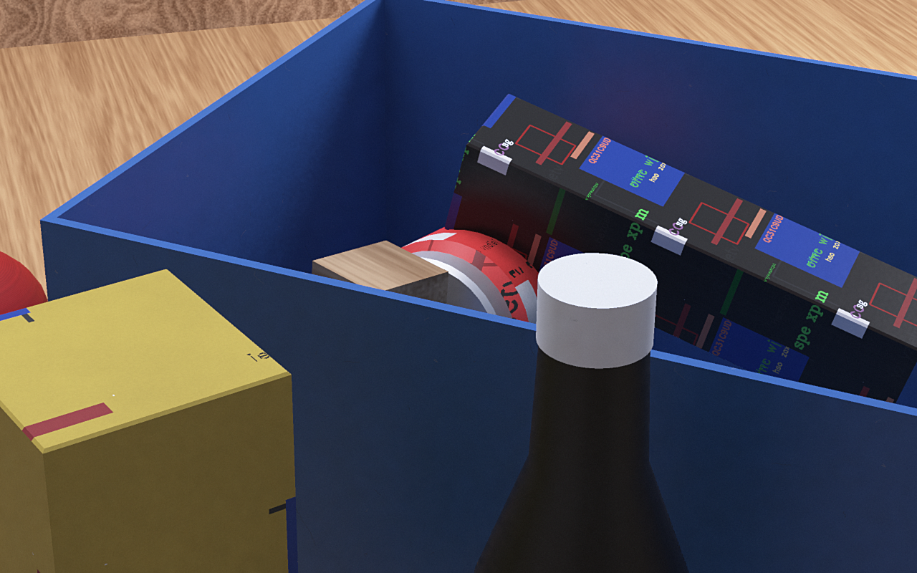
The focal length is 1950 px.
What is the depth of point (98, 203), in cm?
68.2
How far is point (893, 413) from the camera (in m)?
0.555
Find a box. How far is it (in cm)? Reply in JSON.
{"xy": [695, 251], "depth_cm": 70.7}
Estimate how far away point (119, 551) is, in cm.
49.4
